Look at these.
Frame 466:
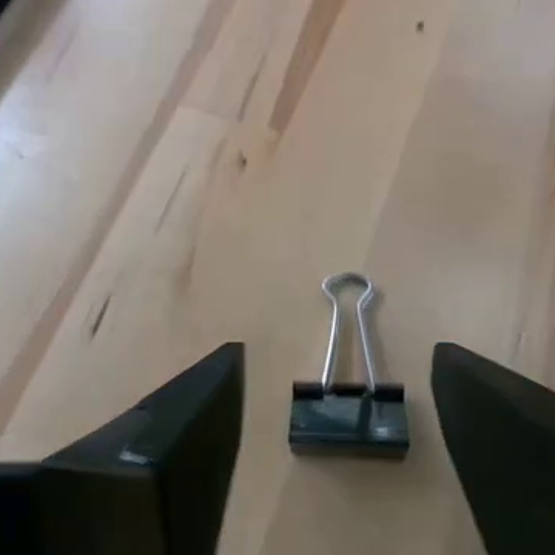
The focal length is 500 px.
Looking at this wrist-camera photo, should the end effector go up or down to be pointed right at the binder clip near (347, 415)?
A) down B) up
A
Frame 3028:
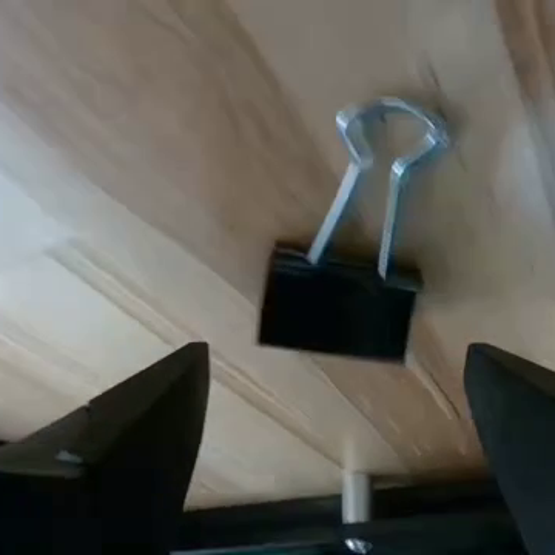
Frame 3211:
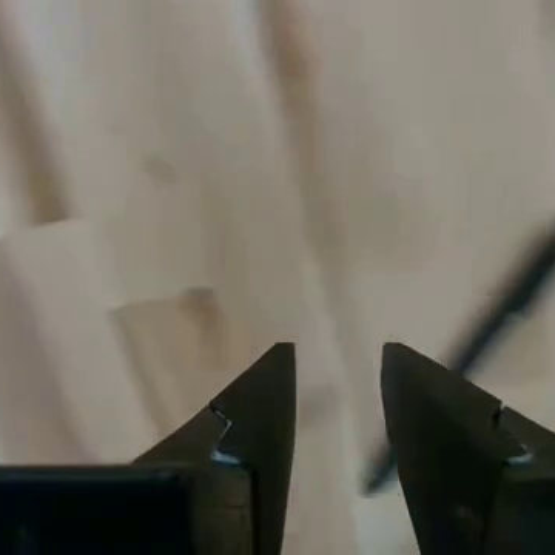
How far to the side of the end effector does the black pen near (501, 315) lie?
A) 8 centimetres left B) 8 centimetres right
B
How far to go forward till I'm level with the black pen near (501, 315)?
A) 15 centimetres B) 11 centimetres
B
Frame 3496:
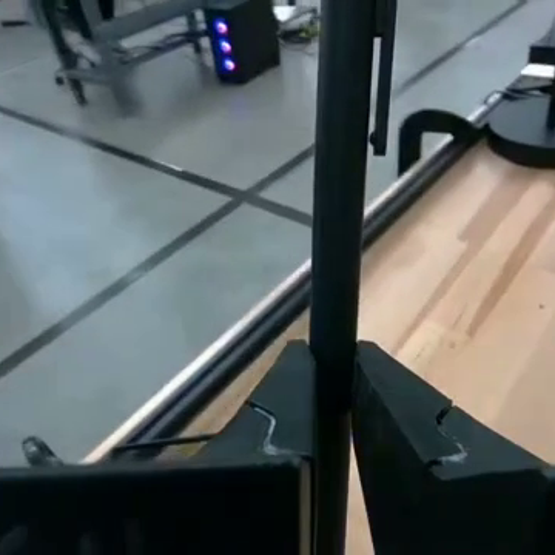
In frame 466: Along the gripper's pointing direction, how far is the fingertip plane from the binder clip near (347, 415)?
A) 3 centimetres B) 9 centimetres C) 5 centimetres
A
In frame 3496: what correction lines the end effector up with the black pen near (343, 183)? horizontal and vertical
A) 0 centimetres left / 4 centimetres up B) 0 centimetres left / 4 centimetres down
A
